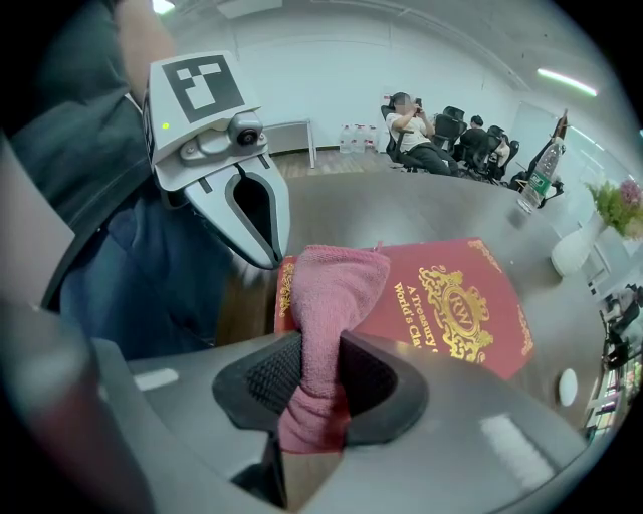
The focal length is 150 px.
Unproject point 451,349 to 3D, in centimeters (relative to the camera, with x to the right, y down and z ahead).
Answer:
(10.8, 7.7, 9.2)

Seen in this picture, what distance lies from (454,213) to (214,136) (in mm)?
419

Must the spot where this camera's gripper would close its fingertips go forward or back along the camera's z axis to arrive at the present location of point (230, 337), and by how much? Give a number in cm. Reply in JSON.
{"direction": "forward", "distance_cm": 4.4}

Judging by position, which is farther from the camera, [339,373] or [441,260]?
[441,260]

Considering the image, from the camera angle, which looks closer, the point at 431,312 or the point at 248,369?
the point at 248,369

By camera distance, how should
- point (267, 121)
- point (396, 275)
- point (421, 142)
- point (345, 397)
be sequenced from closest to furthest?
point (345, 397) → point (396, 275) → point (421, 142) → point (267, 121)

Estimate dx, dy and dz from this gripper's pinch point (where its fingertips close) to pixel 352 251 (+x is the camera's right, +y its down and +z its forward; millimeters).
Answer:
(31, -59, 14)

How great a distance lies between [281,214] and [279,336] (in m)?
0.111

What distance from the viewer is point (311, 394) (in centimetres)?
8.3

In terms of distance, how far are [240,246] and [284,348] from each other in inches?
3.44

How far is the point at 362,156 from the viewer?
7.840 feet

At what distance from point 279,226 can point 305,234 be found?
0.335 feet

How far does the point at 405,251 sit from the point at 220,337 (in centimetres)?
23.9

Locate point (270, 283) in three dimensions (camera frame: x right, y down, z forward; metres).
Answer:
(-0.068, 0.034, 0.193)

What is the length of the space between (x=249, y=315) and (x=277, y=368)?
118 mm

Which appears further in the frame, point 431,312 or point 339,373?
point 431,312

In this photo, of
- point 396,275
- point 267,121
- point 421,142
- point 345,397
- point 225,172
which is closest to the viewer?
point 345,397

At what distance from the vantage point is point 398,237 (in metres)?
0.229

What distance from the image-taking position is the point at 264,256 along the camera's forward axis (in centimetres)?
13.2

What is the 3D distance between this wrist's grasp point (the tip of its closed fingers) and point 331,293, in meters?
0.031

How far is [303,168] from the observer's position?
7.005 feet

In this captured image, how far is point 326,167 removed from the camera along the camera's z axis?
210.8 cm

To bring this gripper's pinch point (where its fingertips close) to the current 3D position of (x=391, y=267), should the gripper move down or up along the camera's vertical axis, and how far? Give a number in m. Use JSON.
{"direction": "up", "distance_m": 0.044}

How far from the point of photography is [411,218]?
25.7 centimetres

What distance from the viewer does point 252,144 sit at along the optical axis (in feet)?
0.350

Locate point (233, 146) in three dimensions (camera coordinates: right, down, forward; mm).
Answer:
(-72, -92, 97)

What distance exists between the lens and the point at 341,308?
0.344 ft
